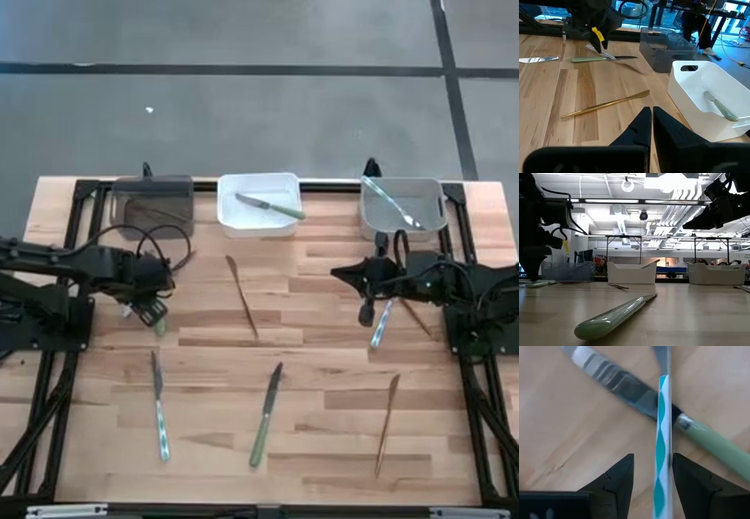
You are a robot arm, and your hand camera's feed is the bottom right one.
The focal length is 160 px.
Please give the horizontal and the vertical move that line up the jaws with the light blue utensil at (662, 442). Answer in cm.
0.4 centimetres right, then 1.4 centimetres up

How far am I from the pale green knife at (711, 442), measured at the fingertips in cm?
4.1 centimetres

